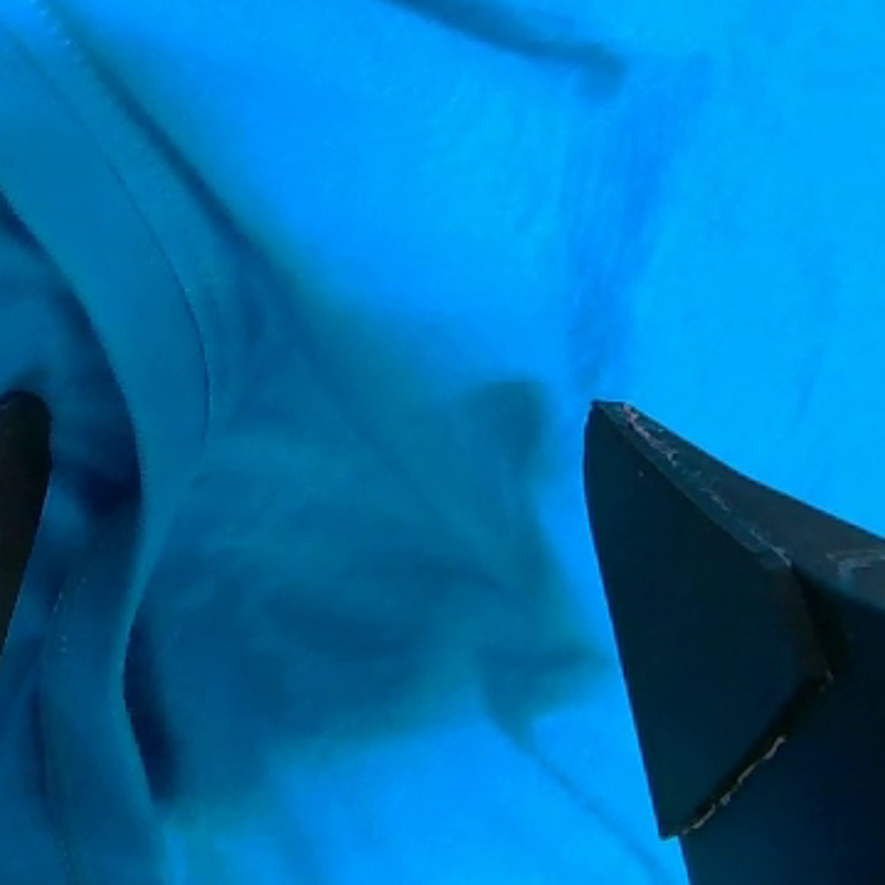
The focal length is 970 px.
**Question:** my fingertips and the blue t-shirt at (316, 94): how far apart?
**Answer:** 4.9 cm.

